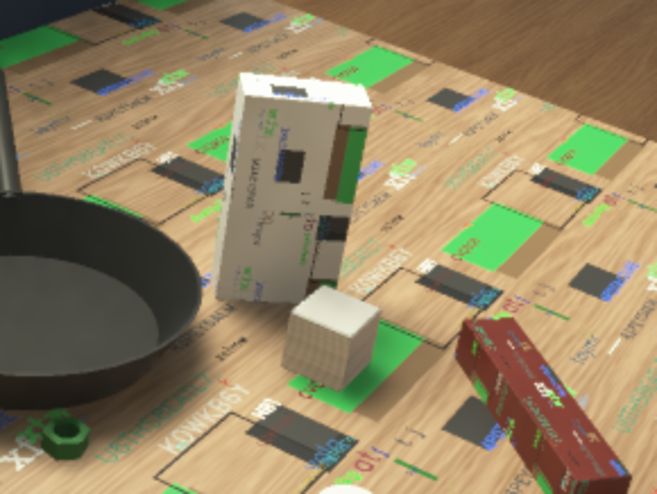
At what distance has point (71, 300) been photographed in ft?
3.330

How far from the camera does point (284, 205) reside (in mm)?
1022

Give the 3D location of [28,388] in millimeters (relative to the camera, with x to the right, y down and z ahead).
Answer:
(-188, 89, 874)

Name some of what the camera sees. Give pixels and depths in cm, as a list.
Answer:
- nut [64,438]: 86.1 cm
- pan [19,288]: 101.7 cm

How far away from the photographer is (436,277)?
3.746 ft

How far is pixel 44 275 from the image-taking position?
103.8cm

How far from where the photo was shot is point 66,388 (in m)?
0.884

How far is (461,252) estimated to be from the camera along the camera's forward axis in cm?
118.7

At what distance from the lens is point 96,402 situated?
920 mm

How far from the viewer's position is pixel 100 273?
41.50 inches
